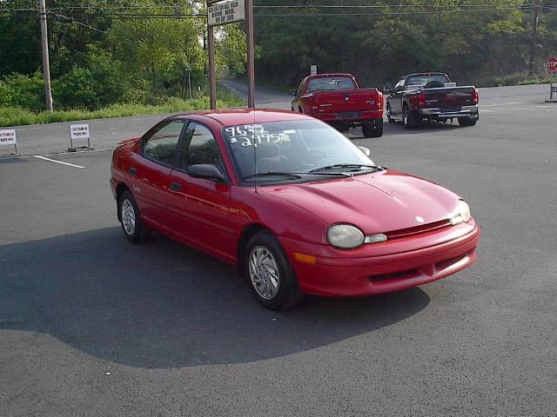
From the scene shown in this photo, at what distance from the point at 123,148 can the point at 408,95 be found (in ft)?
47.9

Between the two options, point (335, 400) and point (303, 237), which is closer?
point (335, 400)

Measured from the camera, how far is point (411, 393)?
3.80 m

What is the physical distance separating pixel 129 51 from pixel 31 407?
173 ft

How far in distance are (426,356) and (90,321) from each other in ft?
8.43

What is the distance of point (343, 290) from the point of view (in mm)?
4805

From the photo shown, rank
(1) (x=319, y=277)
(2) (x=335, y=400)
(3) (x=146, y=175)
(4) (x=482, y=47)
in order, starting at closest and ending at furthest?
(2) (x=335, y=400), (1) (x=319, y=277), (3) (x=146, y=175), (4) (x=482, y=47)

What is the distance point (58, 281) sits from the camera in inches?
247

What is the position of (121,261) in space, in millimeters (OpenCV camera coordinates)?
(-1641, 550, 6926)

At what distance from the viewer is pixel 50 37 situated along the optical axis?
185ft

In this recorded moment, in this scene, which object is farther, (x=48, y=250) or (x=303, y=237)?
(x=48, y=250)

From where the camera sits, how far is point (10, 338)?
486 centimetres

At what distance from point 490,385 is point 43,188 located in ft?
32.8

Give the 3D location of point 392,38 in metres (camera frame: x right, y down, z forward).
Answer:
(12.16, -18.22, 71.00)

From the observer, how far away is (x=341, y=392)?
3859 millimetres

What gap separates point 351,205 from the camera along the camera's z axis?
5.11 meters

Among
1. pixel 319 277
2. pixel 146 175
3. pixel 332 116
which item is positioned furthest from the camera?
pixel 332 116

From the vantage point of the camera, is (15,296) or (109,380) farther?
(15,296)

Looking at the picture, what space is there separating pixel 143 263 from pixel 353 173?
2.39 m

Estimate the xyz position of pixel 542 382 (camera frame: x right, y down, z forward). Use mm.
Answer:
(1549, 1023, 3889)

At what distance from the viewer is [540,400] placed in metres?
3.69

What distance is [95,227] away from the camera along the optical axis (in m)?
8.59

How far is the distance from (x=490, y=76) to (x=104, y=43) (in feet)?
133
